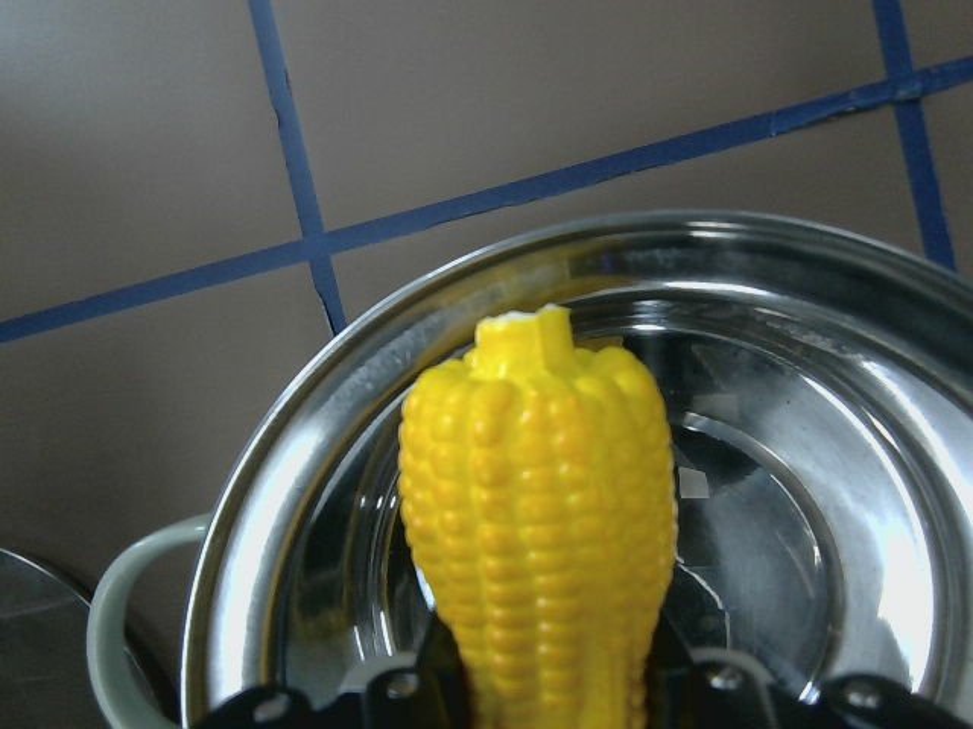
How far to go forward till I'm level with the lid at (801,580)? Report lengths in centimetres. 8.2 centimetres.
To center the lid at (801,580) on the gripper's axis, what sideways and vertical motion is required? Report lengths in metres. 0.095 metres to the right, 0.025 metres down.
